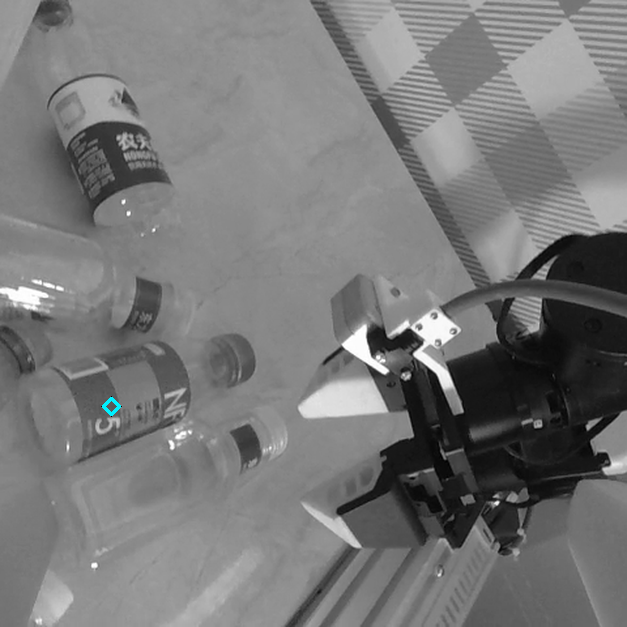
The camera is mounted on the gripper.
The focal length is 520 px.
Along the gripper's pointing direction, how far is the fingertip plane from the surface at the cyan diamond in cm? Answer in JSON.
{"estimate_cm": 17.0}

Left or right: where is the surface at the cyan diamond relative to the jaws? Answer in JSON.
{"estimate": "left"}

